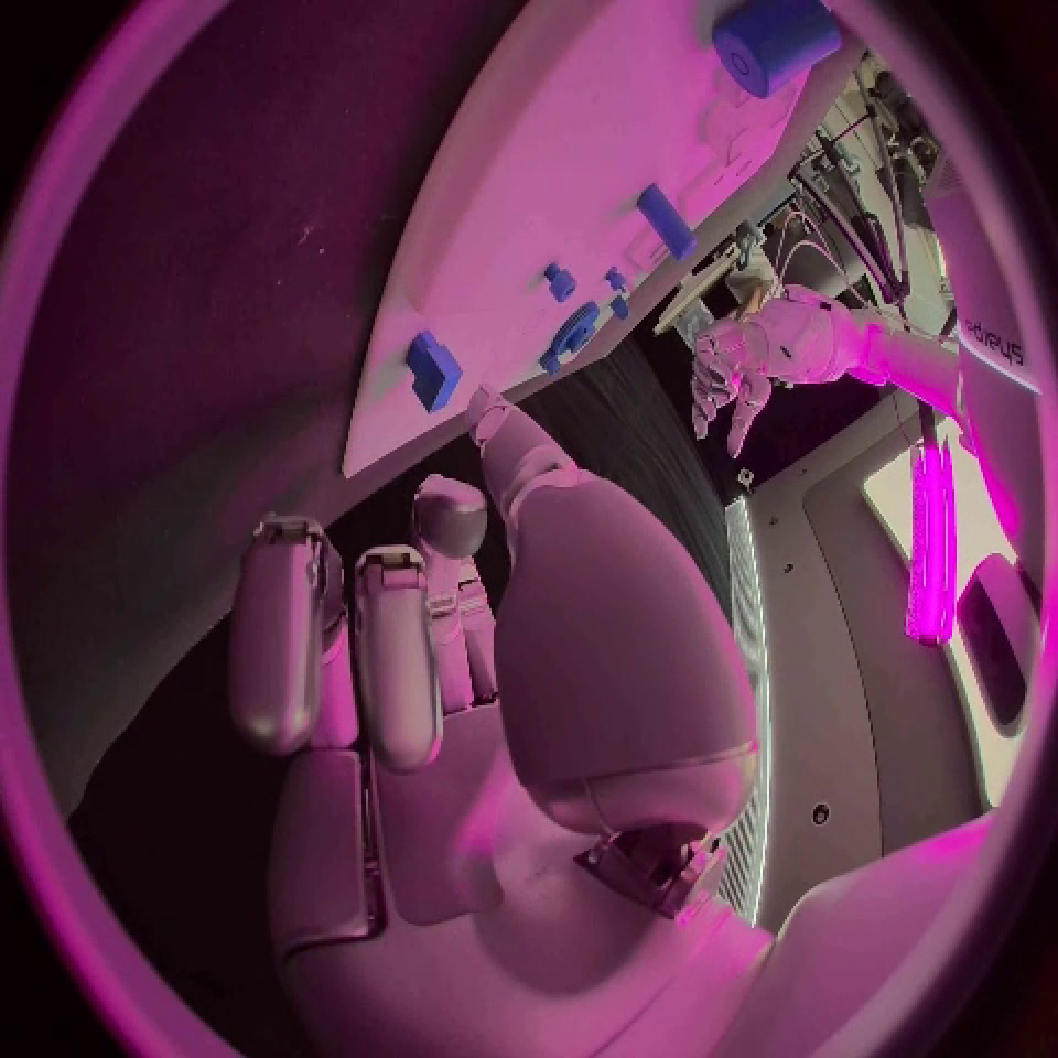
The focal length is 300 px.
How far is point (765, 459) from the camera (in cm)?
237.3
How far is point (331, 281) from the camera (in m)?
0.071
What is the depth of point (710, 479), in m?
2.708
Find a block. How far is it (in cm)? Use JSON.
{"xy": [433, 369], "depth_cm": 12.1}
